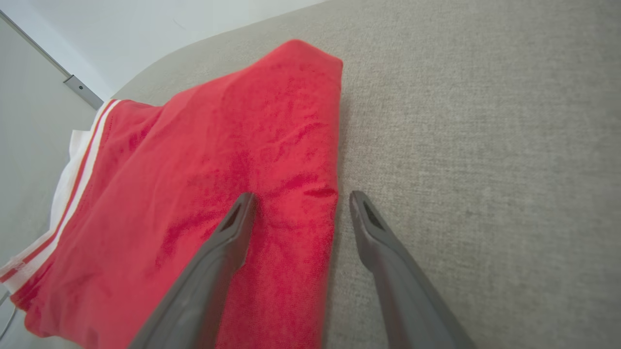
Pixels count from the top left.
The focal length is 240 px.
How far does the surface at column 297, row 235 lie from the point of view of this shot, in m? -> 0.101 m
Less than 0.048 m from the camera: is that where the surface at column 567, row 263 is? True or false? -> false
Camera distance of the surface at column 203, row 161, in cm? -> 11.8 cm
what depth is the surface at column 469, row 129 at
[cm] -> 10.3 cm
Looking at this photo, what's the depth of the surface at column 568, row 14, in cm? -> 11.9 cm
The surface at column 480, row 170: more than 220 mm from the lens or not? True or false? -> false
